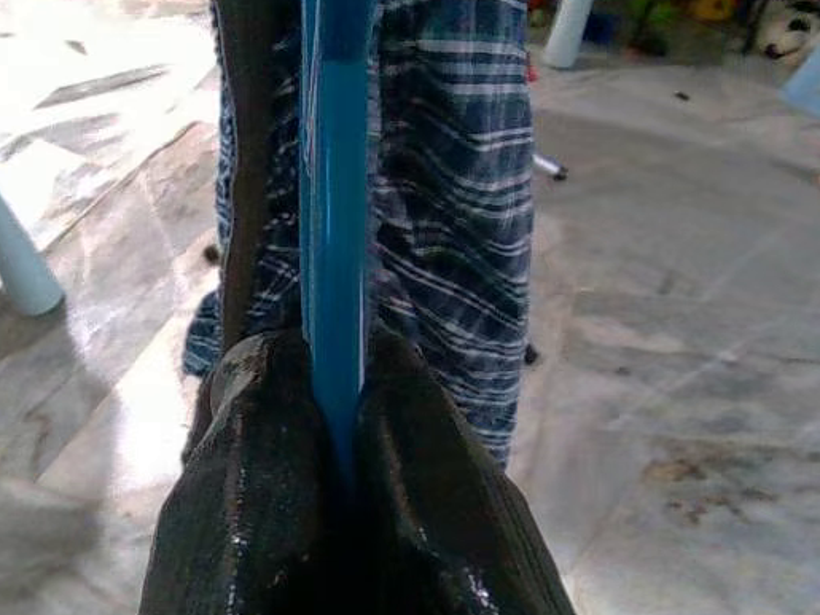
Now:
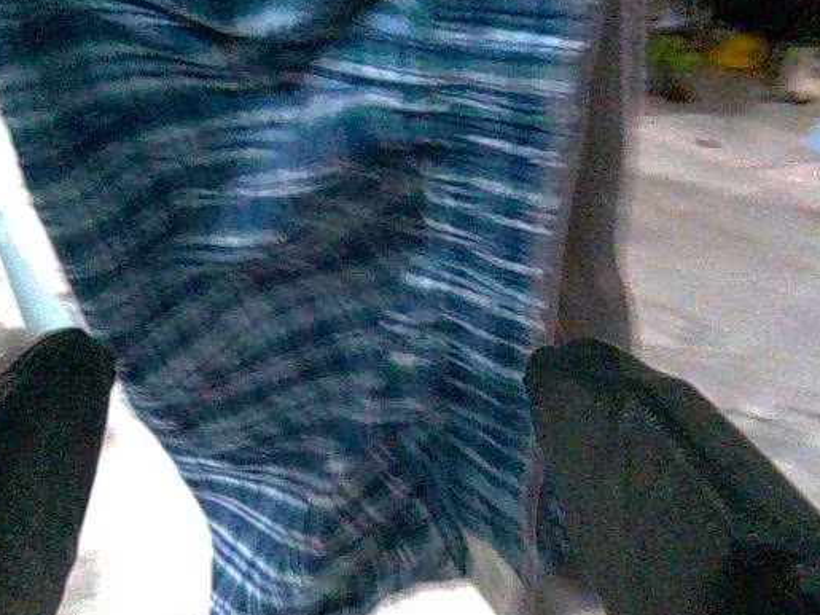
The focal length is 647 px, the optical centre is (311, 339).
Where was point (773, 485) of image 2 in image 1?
on the gripper
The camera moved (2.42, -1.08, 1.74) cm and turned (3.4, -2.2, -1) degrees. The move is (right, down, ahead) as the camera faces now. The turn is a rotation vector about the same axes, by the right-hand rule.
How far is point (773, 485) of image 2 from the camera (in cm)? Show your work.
Same point in image 1: it moves with the camera, so can't triangulate
Estimated depth: about 6.3 cm
